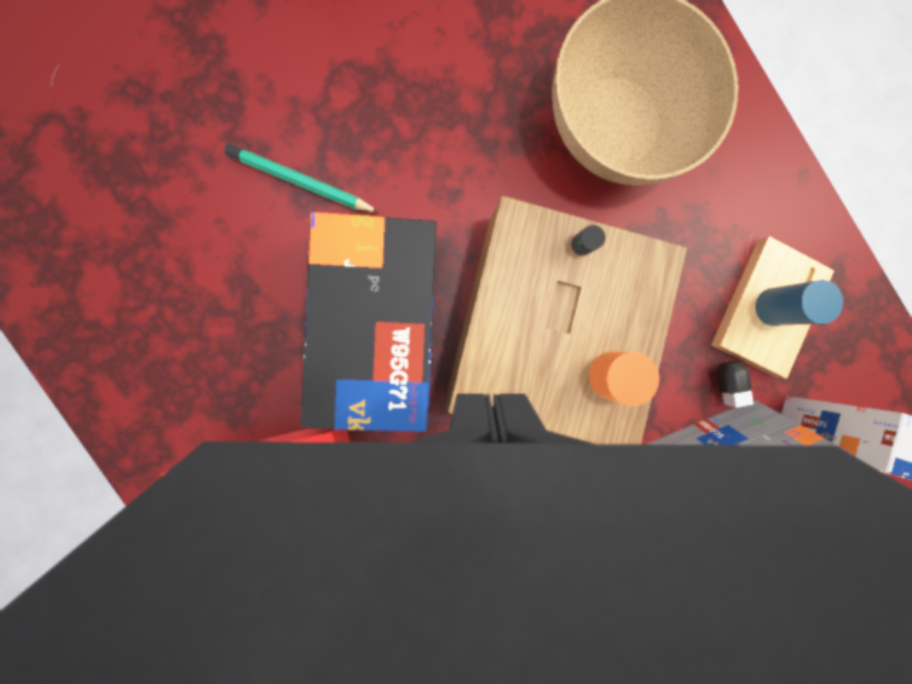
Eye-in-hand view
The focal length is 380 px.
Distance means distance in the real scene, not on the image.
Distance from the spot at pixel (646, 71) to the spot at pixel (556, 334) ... 8.5 inches
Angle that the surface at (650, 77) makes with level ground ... 37°
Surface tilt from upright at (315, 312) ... 90°
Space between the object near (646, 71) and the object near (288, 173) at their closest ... 5.4 inches
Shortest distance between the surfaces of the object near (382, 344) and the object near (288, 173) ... 0.7 inches
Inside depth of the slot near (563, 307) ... 0.2 inches
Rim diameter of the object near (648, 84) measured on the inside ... 4.7 inches
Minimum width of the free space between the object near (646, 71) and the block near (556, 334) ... 1.3 inches
